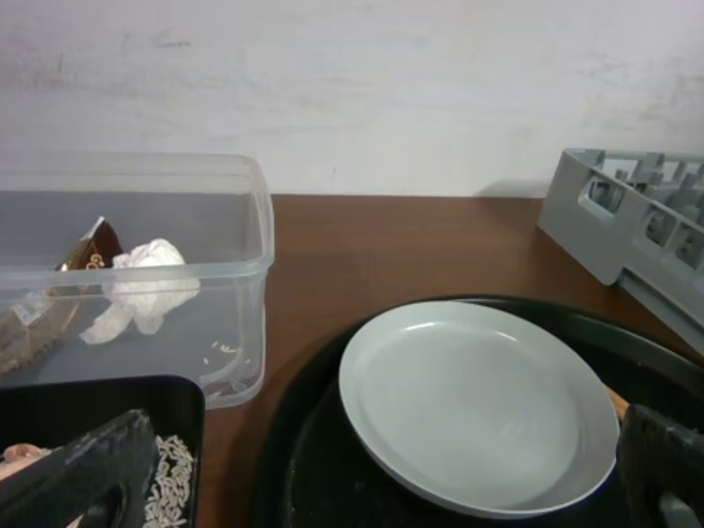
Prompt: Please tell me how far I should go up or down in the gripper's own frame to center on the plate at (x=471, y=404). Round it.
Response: down: 17cm

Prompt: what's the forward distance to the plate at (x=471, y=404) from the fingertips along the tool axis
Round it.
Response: 19cm

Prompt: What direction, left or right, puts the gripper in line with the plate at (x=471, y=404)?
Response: right

